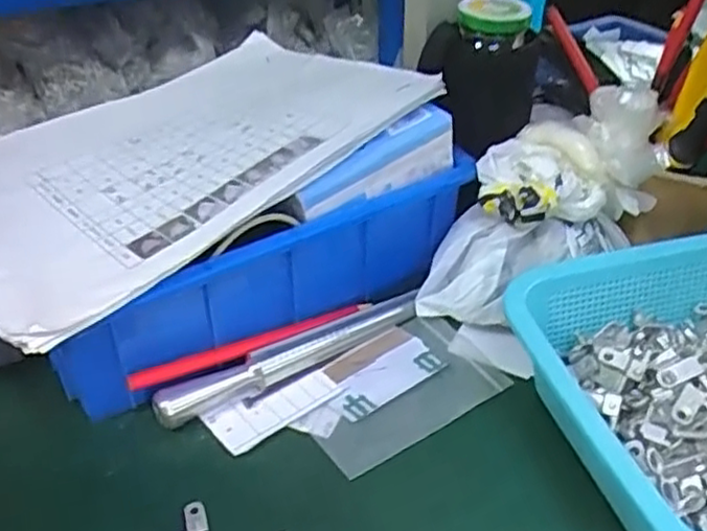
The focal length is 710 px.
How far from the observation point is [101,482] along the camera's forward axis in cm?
38.1

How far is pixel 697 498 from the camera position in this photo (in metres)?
0.319

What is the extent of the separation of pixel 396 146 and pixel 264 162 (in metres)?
0.083

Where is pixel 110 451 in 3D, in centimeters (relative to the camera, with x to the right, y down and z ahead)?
(-13.6, 10.4, 40.0)

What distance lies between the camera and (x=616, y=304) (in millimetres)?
416

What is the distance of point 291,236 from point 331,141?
0.064 metres

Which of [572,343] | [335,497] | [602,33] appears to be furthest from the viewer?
[602,33]

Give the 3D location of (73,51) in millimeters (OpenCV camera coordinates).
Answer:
(-1043, -798, 2659)

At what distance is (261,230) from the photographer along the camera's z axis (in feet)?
1.350

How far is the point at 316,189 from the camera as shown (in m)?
0.421

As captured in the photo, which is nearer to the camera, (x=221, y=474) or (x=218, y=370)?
(x=221, y=474)

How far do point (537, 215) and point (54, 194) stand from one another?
300mm

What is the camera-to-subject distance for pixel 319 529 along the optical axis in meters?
0.350

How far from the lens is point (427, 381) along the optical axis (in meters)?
0.432

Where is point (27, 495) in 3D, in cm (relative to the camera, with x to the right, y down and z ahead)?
(-17.3, 12.3, 37.9)

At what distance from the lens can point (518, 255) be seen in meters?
0.455

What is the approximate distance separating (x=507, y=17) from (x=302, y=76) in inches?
6.37

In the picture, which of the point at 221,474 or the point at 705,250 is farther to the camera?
the point at 705,250

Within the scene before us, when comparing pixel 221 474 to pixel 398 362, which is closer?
pixel 221 474

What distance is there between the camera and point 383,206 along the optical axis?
446 mm

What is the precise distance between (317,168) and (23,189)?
192 mm

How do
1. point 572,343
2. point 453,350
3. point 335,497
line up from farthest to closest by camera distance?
point 453,350 > point 572,343 > point 335,497

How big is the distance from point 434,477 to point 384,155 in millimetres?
192
